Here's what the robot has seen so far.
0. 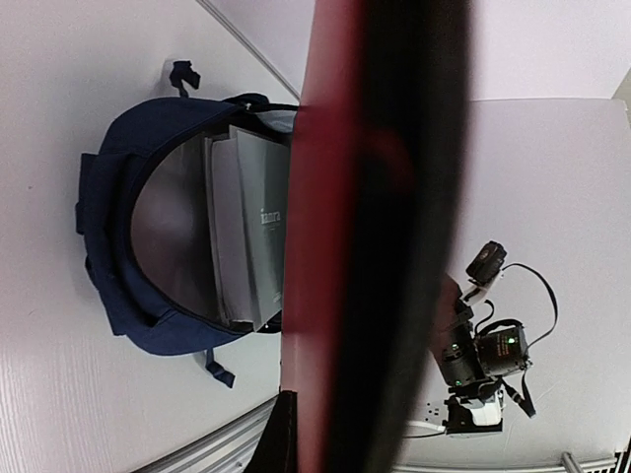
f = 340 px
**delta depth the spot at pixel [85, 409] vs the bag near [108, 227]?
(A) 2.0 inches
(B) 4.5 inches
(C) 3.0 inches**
(A) 2.0 inches

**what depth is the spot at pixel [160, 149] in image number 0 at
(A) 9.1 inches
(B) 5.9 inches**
(A) 9.1 inches

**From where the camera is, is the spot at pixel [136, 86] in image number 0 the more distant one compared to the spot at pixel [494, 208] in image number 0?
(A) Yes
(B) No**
(B) No

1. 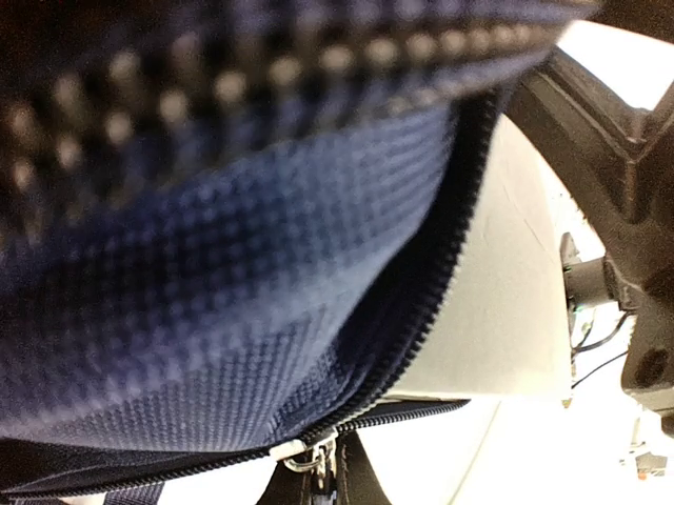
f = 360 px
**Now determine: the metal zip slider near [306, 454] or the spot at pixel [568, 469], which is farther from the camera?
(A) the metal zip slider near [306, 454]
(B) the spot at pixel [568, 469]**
(B) the spot at pixel [568, 469]

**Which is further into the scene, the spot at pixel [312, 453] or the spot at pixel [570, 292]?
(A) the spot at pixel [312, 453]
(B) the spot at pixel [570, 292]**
(B) the spot at pixel [570, 292]

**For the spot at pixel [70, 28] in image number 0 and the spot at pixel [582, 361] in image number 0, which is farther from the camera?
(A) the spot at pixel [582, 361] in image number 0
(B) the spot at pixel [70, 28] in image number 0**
(A) the spot at pixel [582, 361] in image number 0

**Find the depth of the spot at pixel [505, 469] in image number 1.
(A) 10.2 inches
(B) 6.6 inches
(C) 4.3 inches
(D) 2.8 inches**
(A) 10.2 inches

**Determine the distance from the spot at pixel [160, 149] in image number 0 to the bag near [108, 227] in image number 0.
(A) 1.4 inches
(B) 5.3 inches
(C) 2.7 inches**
(C) 2.7 inches

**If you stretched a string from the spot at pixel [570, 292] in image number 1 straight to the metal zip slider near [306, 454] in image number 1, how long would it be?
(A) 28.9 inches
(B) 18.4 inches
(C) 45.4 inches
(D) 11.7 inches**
(B) 18.4 inches

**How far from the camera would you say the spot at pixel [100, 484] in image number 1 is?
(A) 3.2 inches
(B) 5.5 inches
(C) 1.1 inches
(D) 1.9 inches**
(A) 3.2 inches

